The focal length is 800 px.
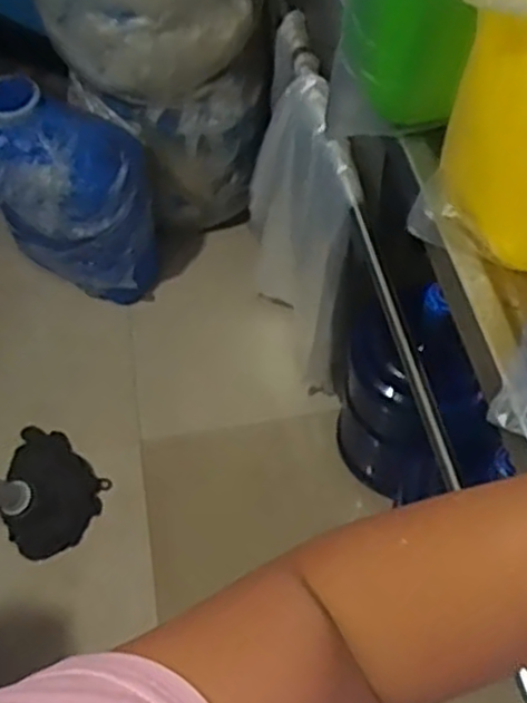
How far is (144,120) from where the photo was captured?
146.2 centimetres

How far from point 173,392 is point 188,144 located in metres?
0.464

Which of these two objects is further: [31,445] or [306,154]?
[31,445]

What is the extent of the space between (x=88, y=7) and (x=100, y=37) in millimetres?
52

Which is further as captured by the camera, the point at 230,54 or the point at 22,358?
the point at 22,358

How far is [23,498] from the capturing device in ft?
4.507

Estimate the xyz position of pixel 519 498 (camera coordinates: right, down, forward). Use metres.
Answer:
(0.098, 0.057, 0.308)

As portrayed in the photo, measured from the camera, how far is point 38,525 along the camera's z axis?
1.396 m

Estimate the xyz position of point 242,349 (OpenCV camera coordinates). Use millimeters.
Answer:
(-42, -4, 1585)

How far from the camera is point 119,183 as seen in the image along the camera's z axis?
139.5cm

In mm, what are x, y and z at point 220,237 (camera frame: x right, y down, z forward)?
(-92, -240, 1702)

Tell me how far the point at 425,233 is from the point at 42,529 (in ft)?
3.109

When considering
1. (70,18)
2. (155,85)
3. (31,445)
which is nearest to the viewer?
(70,18)

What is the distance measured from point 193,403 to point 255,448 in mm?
154

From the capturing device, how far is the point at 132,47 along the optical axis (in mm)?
1303

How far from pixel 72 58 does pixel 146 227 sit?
31.9 cm

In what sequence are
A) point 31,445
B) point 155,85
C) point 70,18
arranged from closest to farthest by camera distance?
point 70,18 → point 155,85 → point 31,445

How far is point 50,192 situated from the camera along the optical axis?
1346 mm

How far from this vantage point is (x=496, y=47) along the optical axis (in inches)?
23.56

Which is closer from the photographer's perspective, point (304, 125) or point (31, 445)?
point (304, 125)

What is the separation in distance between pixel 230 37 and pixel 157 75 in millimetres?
146

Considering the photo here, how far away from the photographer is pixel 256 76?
1.495 m

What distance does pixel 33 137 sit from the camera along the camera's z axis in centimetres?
141.2
